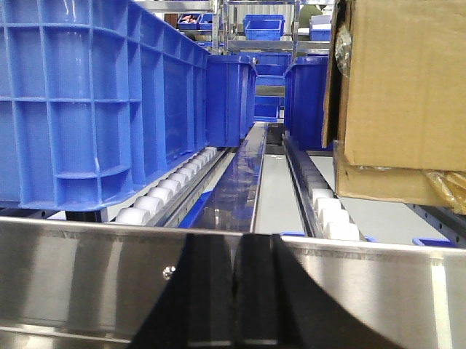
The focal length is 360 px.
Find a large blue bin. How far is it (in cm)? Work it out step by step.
Position in the image: (306, 76)
Edge pixels: (304, 56), (309, 149)
Size in pixels = sqrt((309 - 304)**2 + (149 - 56)**2) = 93 px
Actual size ~ 17.2 cm
Depth = focal length * actual size / size in pixels = 360 * 17.2 / 93 = 66.6 cm
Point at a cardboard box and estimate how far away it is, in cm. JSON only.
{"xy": [395, 112], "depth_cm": 31.4}
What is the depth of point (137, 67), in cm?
30.9
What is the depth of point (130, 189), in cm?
30.0
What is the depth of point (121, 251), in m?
0.208
